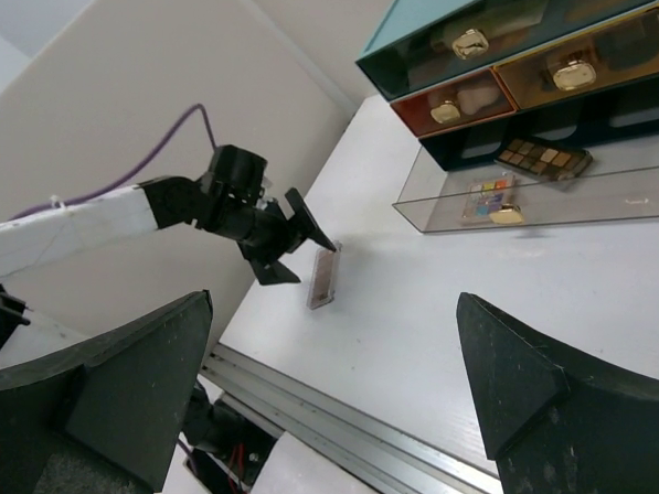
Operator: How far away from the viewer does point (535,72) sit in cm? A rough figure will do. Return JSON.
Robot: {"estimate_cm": 46}
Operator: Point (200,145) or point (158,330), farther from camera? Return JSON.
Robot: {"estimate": "point (200,145)"}
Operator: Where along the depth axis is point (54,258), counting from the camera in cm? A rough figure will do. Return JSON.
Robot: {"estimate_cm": 47}
